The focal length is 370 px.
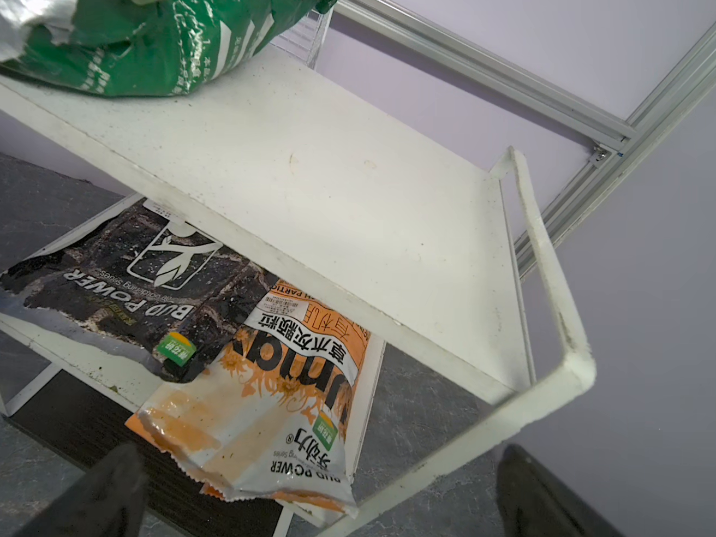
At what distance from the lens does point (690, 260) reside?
476mm

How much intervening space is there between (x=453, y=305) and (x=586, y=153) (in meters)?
0.515

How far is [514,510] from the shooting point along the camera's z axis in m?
0.091

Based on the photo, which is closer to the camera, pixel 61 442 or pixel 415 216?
pixel 415 216

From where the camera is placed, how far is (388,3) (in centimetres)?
40.7

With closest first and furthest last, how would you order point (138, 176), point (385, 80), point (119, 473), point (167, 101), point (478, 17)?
point (119, 473) < point (138, 176) < point (167, 101) < point (478, 17) < point (385, 80)

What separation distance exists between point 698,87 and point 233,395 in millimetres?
604

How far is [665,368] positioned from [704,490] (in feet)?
0.368

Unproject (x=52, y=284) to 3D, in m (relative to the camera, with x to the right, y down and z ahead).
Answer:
(-0.217, 0.010, 0.237)

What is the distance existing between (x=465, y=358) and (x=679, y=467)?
0.447 metres

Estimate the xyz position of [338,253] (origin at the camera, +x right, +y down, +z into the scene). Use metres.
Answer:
(-0.009, -0.006, 0.147)

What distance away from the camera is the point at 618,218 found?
0.567 meters

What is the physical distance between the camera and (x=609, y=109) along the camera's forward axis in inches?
20.02

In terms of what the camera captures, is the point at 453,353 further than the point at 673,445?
No

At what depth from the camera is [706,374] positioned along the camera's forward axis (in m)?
0.428

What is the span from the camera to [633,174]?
1.820 ft

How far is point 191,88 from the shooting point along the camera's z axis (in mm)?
164

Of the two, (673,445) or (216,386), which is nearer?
(216,386)

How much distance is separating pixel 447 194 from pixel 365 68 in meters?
0.313

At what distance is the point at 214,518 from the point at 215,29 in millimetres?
391

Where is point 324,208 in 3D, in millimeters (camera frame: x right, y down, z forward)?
(-15, -25, 163)

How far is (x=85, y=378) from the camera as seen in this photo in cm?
23.1

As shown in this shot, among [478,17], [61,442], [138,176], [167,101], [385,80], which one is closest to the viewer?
[138,176]
